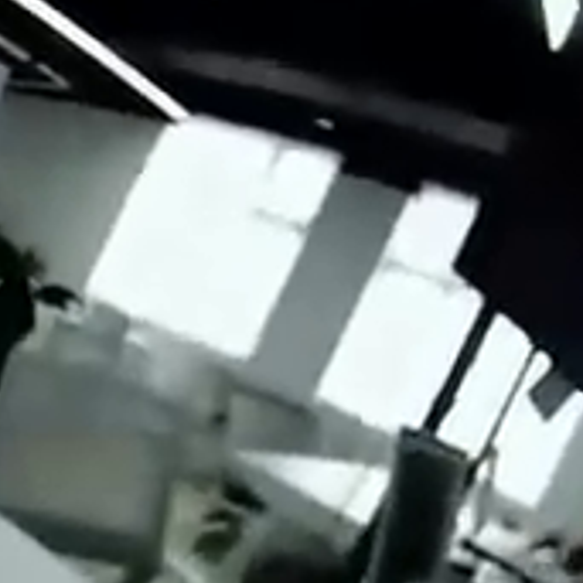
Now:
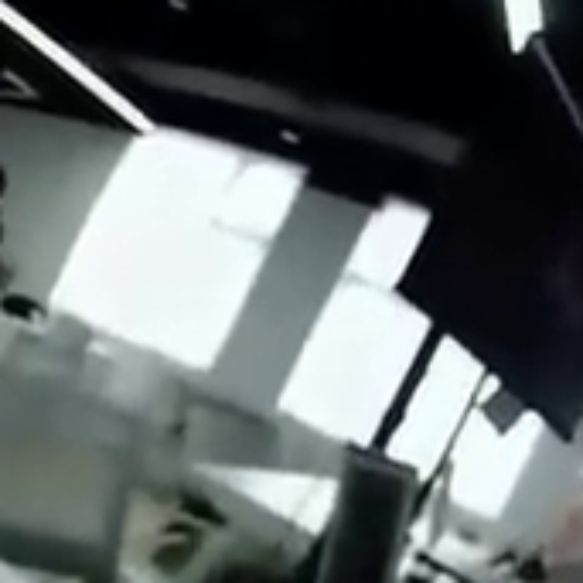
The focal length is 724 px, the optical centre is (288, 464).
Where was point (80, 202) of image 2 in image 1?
[114, 192]
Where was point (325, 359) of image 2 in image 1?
[365, 346]
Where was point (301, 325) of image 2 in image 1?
[340, 312]
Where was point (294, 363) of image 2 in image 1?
[334, 350]
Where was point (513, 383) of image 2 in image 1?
[566, 366]
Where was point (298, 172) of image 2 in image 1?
[333, 158]
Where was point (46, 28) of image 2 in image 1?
[76, 20]
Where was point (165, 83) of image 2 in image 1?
[200, 73]
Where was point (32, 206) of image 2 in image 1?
[66, 196]
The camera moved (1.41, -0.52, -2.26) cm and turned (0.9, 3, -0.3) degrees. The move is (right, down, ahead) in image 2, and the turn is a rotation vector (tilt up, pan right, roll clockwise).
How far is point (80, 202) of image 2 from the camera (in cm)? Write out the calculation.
In image 1: (114, 192)
Lens distortion: too large to triangulate
Depth: about 539.4 cm
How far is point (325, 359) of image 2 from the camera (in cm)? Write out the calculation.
In image 1: (365, 346)
Lens distortion: small
Corrected for the turn = (365, 346) rotated by (-0.9, -3, 0.3) degrees = (327, 358)
Shift in x = 327 - 325 = 2 px, too small to triangulate
Depth: about 487.1 cm
